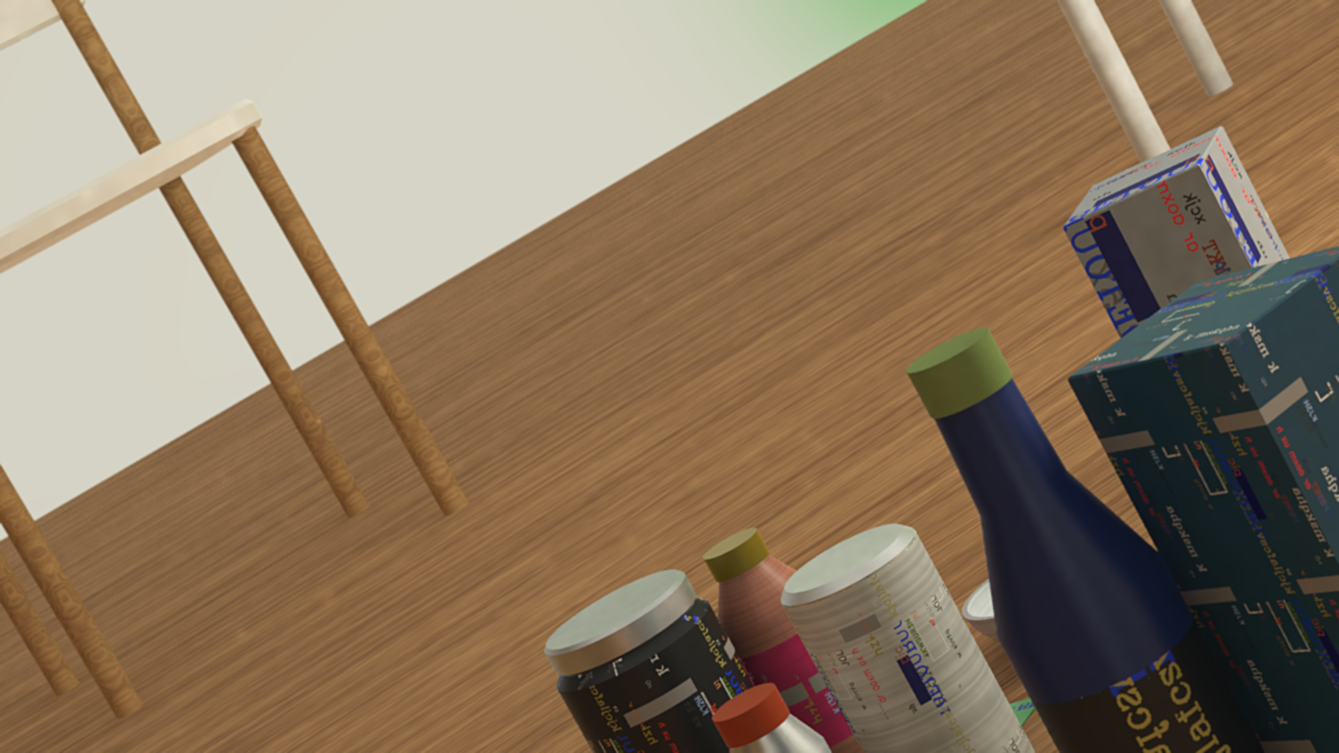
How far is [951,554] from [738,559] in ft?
1.007

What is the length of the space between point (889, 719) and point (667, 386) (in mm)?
1604

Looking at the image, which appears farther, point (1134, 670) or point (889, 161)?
point (889, 161)

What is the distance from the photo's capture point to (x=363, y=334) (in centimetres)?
264.8

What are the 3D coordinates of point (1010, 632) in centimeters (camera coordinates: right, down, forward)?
(11.1, 8.3, 86.3)

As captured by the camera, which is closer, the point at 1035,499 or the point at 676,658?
the point at 1035,499

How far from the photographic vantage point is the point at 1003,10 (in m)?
4.877

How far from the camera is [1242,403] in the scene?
817mm

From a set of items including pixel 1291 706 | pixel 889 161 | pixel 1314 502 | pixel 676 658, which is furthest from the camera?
pixel 889 161

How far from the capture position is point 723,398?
248.5 cm

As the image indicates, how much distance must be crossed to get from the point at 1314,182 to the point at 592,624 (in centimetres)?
96.3

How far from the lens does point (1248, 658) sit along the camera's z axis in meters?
0.876

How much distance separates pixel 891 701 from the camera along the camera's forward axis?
1131 millimetres

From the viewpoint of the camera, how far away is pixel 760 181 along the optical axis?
4227 mm

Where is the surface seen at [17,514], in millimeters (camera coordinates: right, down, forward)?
(-616, 131, 2514)

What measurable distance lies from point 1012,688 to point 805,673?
0.099 m

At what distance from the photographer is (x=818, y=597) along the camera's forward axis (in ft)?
3.698
